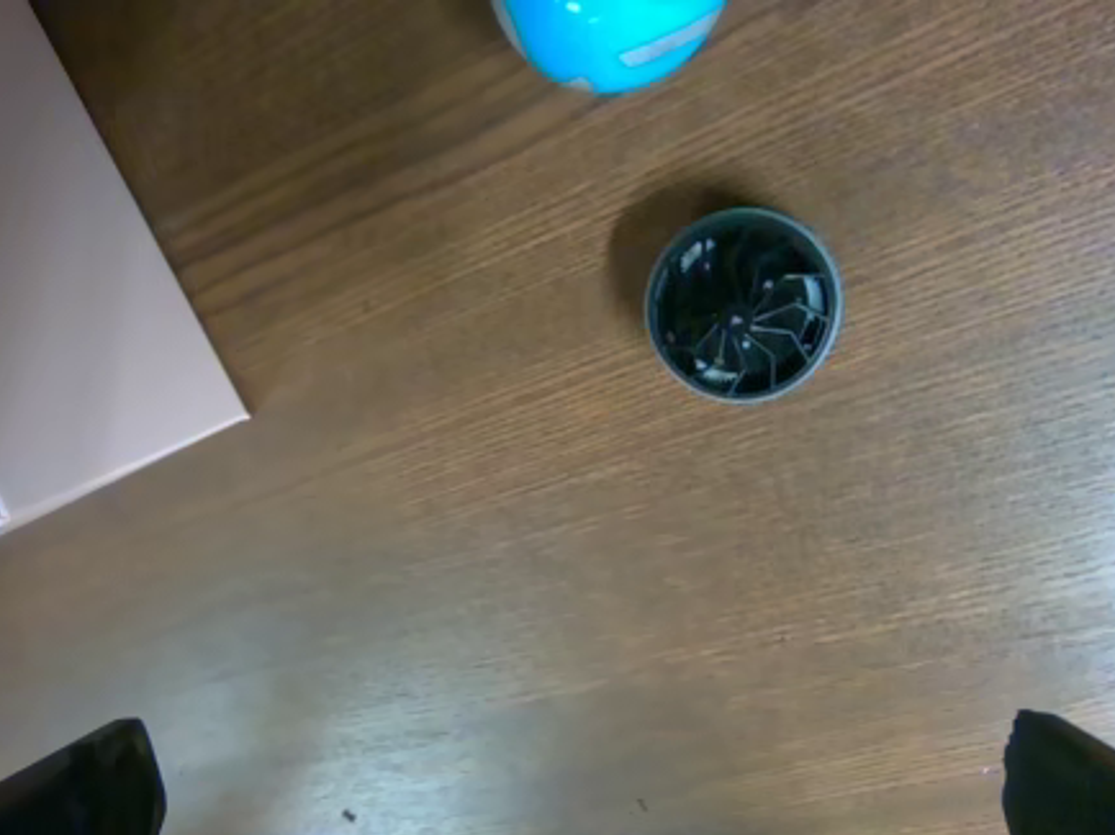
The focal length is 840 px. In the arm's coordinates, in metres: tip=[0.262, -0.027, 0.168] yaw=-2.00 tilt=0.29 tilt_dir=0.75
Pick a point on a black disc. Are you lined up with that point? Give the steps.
Black disc: at (746, 307)
Where the gripper would land: (719, 395)
Offset right in the image ≈ 0.007 m
Offset up in the image ≈ 0.032 m
Image right, in the arm's axes = (cos(yaw), sin(yaw)) = (cos(-2.00), sin(-2.00)) = (-0.416, -0.909)
Image up, in the arm's axes = (-sin(yaw), cos(yaw)) = (0.909, -0.416)
Move = offset right * image right + offset up * image up = 0.007 * (-0.416, -0.909) + 0.032 * (0.909, -0.416) = (0.026, -0.020) m
New position = tip + move = (0.262, -0.027) + (0.026, -0.020) = (0.288, -0.047) m
Distance to move = sqrt(0.026^2 + (-0.020)^2) = 0.033 m
Lined up (within 0.02 m)? 0.033 >= 0.02, so no
